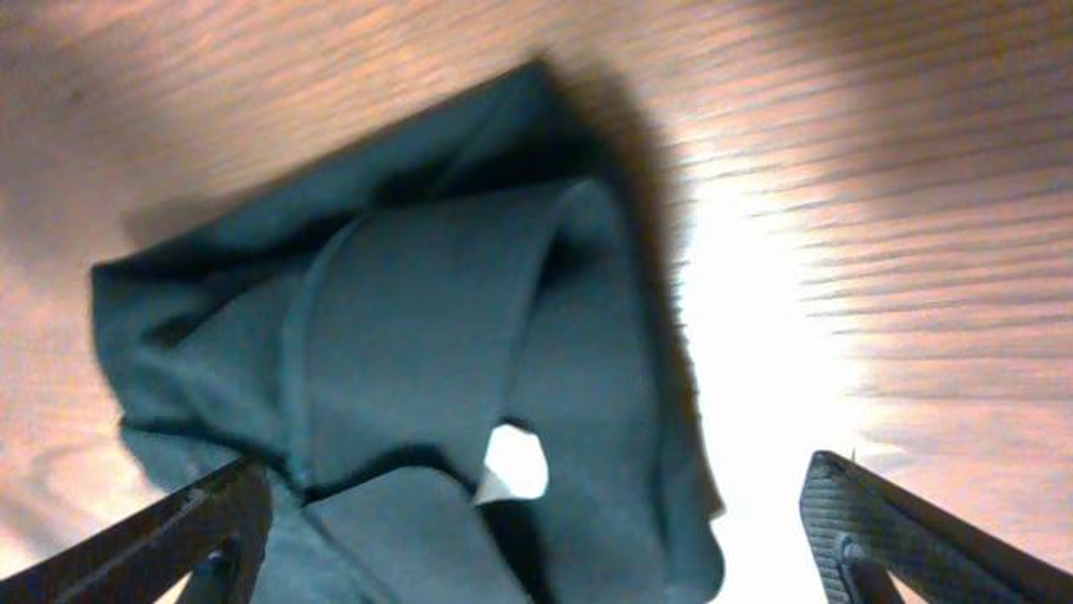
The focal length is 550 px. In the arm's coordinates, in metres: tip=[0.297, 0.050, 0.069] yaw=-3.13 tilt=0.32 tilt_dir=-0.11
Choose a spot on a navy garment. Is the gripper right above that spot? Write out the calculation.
Navy garment: pixel (408, 307)
Where the gripper would land: (598, 354)
Offset right in the image ≈ -0.049 m
Offset up in the image ≈ 0.011 m
Image right, in the arm's axes = (cos(yaw), sin(yaw)) = (cos(-3.13), sin(-3.13)) = (-1.000, -0.012)
Image up, in the arm's axes = (-sin(yaw), cos(yaw)) = (0.012, -1.000)
Move = offset right · image right + offset up · image up = -0.049 · (-1.000, -0.012) + 0.011 · (0.012, -1.000) = (0.049, -0.010) m
Goal = tip + move = (0.297, 0.050) + (0.049, -0.010) = (0.346, 0.040) m
Length of the move = √(0.049² + (-0.010)²) = 0.050 m
Lined up (within 0.02 m)? 0.050 ≥ 0.02, so no
